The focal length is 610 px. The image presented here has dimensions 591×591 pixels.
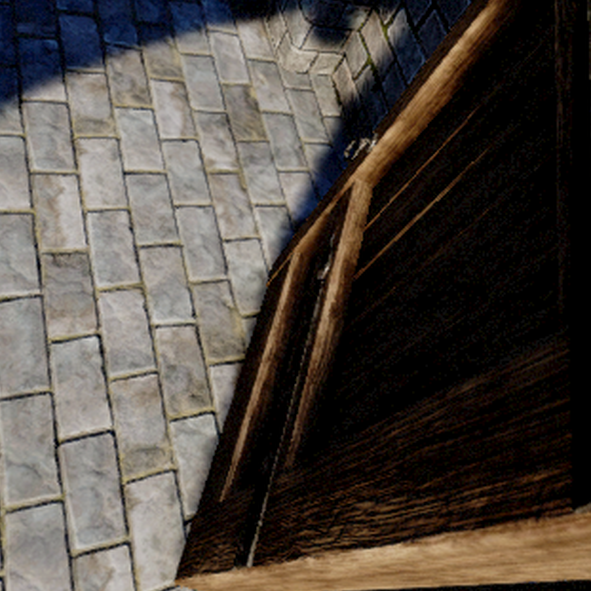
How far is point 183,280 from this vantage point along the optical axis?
2727 mm

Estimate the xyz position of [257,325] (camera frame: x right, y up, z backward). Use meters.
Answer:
(-0.15, -0.12, -2.66)

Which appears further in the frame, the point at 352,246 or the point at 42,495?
the point at 42,495

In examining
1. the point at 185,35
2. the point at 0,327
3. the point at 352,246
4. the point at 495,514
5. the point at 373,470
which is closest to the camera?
the point at 495,514

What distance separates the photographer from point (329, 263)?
6.30 ft

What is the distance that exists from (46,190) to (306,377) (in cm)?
159

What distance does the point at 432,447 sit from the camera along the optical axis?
2.94 ft

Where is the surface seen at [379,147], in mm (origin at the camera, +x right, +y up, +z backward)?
(271, 475, -1878)

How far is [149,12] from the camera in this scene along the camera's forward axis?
326 centimetres

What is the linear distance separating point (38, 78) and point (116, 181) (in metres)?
0.61

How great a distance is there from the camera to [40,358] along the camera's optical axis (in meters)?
2.41

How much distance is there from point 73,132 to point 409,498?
2.46 m

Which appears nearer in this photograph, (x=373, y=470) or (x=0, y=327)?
(x=373, y=470)

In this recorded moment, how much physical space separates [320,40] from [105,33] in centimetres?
110

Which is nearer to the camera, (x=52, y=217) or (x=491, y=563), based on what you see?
(x=491, y=563)

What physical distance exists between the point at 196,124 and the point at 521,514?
2.76 m

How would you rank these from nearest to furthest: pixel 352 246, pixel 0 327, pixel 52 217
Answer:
pixel 352 246, pixel 0 327, pixel 52 217

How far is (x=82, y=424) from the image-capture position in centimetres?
238

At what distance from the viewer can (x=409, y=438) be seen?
38.4 inches

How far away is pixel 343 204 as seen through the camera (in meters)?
2.07

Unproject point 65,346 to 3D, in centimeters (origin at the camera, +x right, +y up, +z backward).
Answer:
(-85, -18, -246)

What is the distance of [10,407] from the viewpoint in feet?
7.61

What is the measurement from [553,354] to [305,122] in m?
2.86
